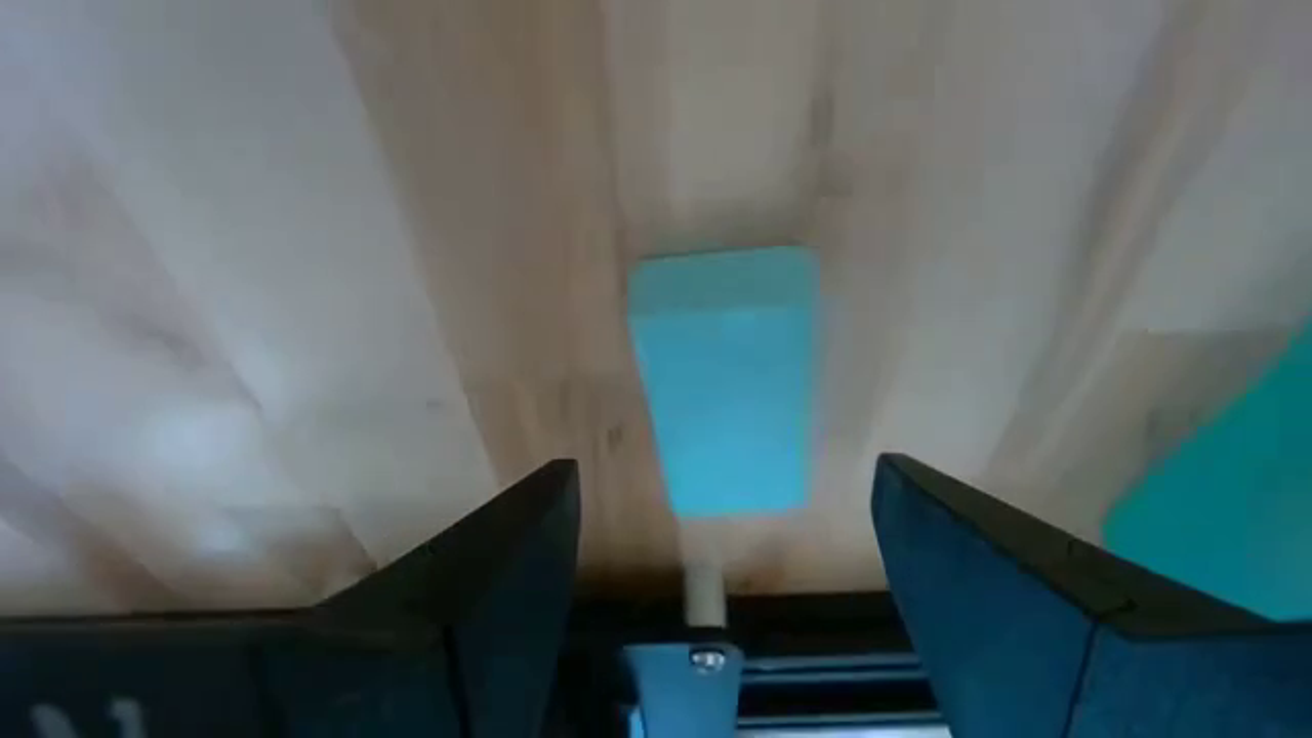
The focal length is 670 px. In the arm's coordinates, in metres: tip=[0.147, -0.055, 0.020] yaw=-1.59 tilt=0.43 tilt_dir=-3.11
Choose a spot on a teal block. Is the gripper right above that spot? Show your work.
Teal block: pixel (722, 306)
Where the gripper would land: (716, 387)
Gap right in the picture ~ 0.001 m
Gap up in the picture ~ 0.019 m
Picture right, in the arm's axes = (cos(yaw), sin(yaw)) = (cos(-1.59), sin(-1.59)) = (-0.019, -1.000)
Picture up, in the arm's axes = (-sin(yaw), cos(yaw)) = (1.000, -0.019)
Move = gap right * picture right + gap up * picture up = 0.001 * (-0.019, -1.000) + 0.019 * (1.000, -0.019) = (0.019, -0.001) m
Target = tip + move = (0.147, -0.055) + (0.019, -0.001) = (0.166, -0.056) m
Length of the move = sqrt(0.019**2 + (-0.001)**2) = 0.019 m
Lined up (within 0.02 m)? 0.019 < 0.02, so yes
